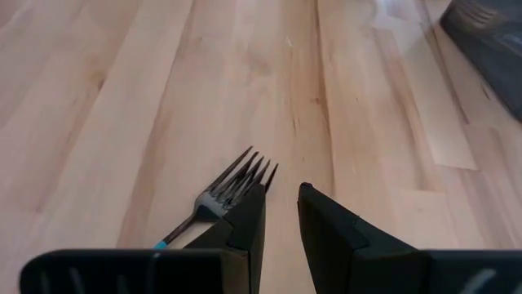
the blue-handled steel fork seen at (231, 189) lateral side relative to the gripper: left
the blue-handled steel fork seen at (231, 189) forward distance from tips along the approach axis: 0.061 m
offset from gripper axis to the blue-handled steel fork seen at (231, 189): 0.030 m left; 0.032 m down
